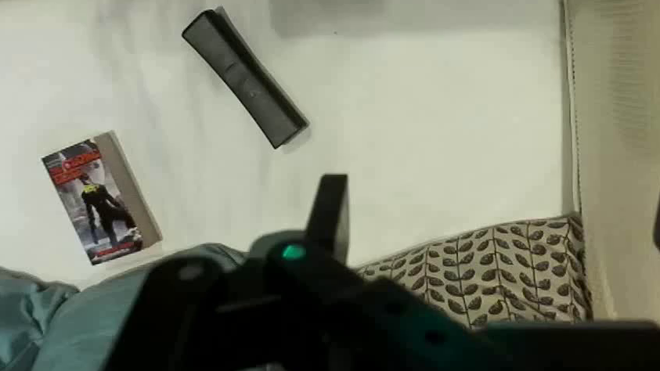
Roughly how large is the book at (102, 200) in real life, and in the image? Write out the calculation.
Actual span ≈ 17.2 cm
Opposite edges: (76, 143), (127, 254)
Span in pixels = √((127 - 76)² + (254 - 143)²) = 122 px
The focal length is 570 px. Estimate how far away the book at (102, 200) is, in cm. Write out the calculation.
Distance from the camera = focal length · actual span / span in pixels = 570 · 17.2 / 122 = 80.4 cm
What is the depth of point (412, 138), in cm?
71.3
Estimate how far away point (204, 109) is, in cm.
77.8
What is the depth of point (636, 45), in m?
0.53
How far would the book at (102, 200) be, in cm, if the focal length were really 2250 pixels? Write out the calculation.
Distance from the camera = focal length · actual span / span in pixels = 2250 · 17.2 / 122 = 317.2 cm
